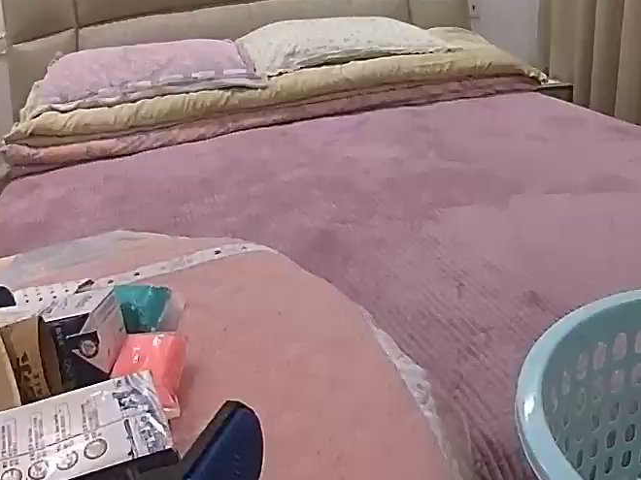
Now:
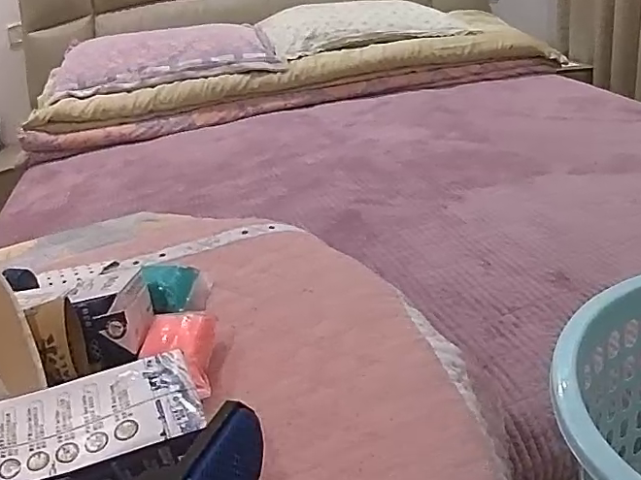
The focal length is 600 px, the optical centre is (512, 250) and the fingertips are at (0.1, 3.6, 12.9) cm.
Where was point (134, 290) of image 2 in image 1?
[107, 310]
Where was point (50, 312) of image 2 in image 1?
[25, 331]
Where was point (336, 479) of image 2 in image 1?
out of view
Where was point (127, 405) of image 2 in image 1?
[97, 425]
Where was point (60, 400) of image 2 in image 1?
[33, 419]
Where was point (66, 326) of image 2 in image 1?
[40, 345]
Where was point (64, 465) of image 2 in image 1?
out of view
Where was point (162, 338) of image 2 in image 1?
[133, 358]
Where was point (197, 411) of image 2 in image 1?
[164, 431]
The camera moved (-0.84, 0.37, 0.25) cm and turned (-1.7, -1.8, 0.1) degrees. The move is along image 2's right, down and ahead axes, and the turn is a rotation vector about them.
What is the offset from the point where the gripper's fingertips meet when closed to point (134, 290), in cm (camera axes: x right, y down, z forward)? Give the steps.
Same point in image 1: (107, 310)
Lens distortion: too large to triangulate
Depth ≈ 28.8 cm
Right of the camera ≈ -21.2 cm
Down from the camera ≈ 2.2 cm
Offset = (right, down, depth) - fingertips = (-21.2, 2.2, 28.8) - (0.1, 3.6, 12.9) = (-21.3, -1.4, 15.9) cm
Between the fingers? no
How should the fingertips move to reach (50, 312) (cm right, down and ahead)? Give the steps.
Same point in image 1: (25, 331)
Lens distortion: too large to triangulate
Depth ≈ 23.8 cm
Right of the camera ≈ -23.5 cm
Down from the camera ≈ 3.2 cm
Offset = (right, down, depth) - fingertips = (-23.5, 3.2, 23.8) - (0.1, 3.6, 12.9) = (-23.6, -0.4, 10.9) cm
Between the fingers? no
